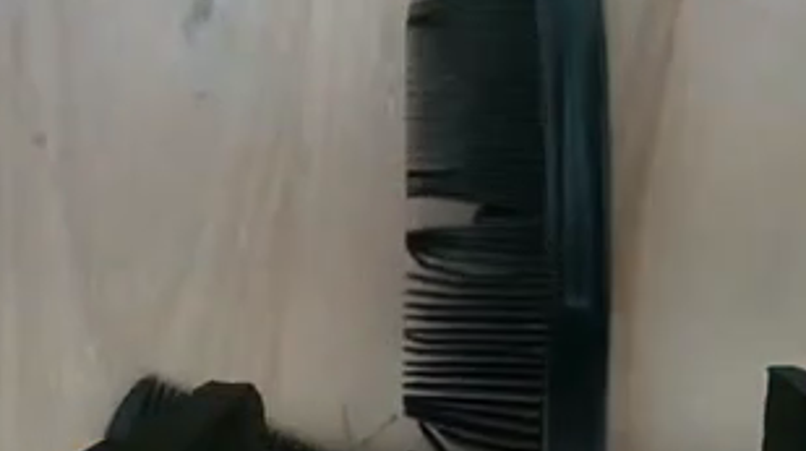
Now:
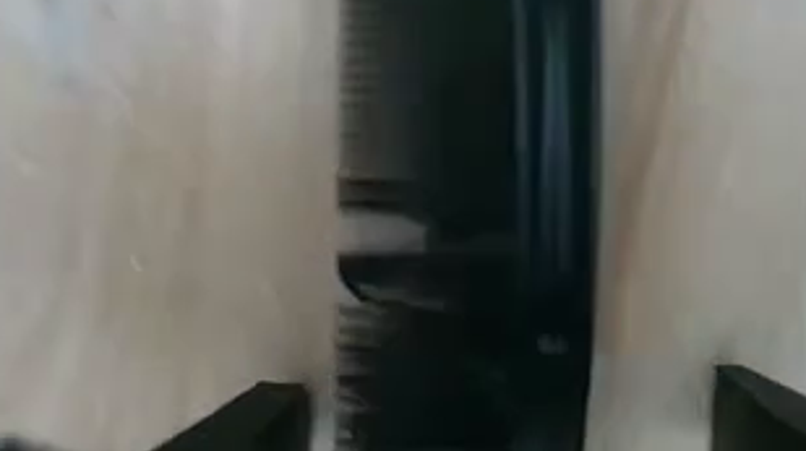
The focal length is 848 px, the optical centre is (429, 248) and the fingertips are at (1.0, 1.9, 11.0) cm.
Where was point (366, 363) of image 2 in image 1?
[425, 319]
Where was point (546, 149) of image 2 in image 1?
[567, 144]
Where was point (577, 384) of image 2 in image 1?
[599, 339]
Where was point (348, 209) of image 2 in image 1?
[412, 194]
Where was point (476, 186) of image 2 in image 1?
[512, 177]
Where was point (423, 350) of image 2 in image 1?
[471, 307]
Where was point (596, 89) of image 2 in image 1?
[602, 91]
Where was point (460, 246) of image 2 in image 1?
[501, 222]
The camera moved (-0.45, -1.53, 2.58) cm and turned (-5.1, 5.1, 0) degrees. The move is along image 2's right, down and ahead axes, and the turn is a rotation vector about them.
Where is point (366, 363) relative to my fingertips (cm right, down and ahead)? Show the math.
Same point in image 1: (425, 319)
Lens distortion: small
Without the rotation = (425, 319) rotated by (5.1, -5.1, 0) degrees = (349, 243)
Disparity in y = 243 − 363 = -120 px
Pixels from centre = 243 − 248 = -5 px
Depth = (focal length × move down − pixels from centre × move ahead) ÷ disparity = (848 × (-1.53) − (-5) × 2.58) ÷ (-120) = (-1297.44 − (-12.9)) ÷ (-120) = -1284.54 ÷ (-120) = 10.7 cm
Right of the camera = (x − centre x) × depth ÷ focal length = (366 − 429) × 10.7 ÷ 848 = -0.8 cm
Down from the camera = (y − centre y) × depth ÷ focal length = (363 − 248) × 10.7 ÷ 848 = 1.5 cm
From the fingertips = (right, down, depth) − fingertips = (-0.8, 1.5, 10.7) − (1.0, 1.9, 11.0) = (-1.8, -0.4, -0.3) cm
Between the fingers? yes
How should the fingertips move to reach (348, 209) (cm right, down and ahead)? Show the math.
Same point in image 1: (412, 194)
Lens distortion: small
Without the rotation = (412, 194) rotated by (5.1, -5.1, 0) degrees = (336, 117)
Disparity in y = 117 − 209 = -92 px
Pixels from centre = 117 − 248 = -131 px
Depth = (focal length × move down − pixels from centre × move ahead) ÷ disparity = (848 × (-1.53) − (-131) × 2.58) ÷ (-92) = (-1297.44 − (-337.98)) ÷ (-92) = -959.46 ÷ (-92) = 10.4 cm
Right of the camera = (x − centre x) × depth ÷ focal length = (348 − 429) × 10.4 ÷ 848 = -1.0 cm
Down from the camera = (y − centre y) × depth ÷ focal length = (209 − 248) × 10.4 ÷ 848 = -0.5 cm
From the fingertips = (right, down, depth) − fingertips = (-1.0, -0.5, 10.4) − (1.0, 1.9, 11.0) = (-2.0, -2.4, -0.6) cm
Between the fingers? no
